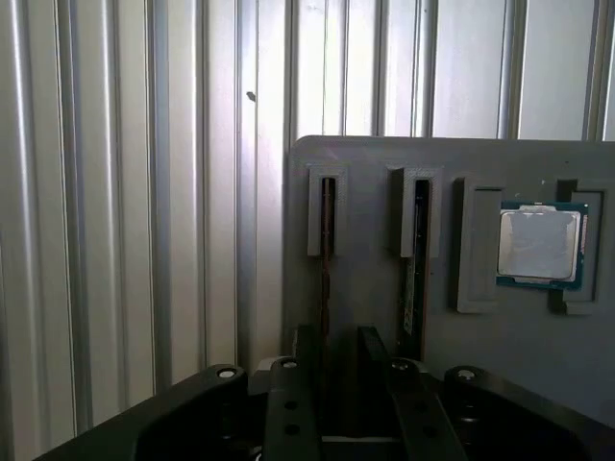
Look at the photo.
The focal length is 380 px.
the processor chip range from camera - 159 mm.
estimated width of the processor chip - 33 mm.
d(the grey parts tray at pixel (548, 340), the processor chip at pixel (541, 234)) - 52 mm.
